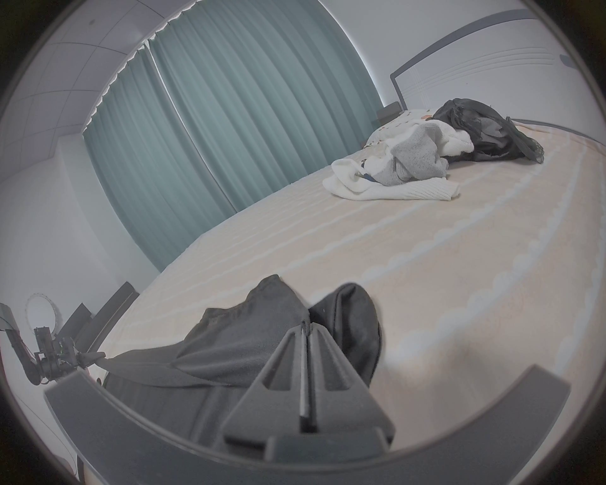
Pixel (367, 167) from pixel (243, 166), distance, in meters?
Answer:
~1.341 meters
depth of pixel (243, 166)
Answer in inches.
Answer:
~53.4 inches
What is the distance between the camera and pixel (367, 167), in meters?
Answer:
~0.330 meters
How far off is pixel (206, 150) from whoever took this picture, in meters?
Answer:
~1.250 meters
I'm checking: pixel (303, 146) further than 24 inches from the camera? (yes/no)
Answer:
Yes
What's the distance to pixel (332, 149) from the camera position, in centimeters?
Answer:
~134.3 centimeters
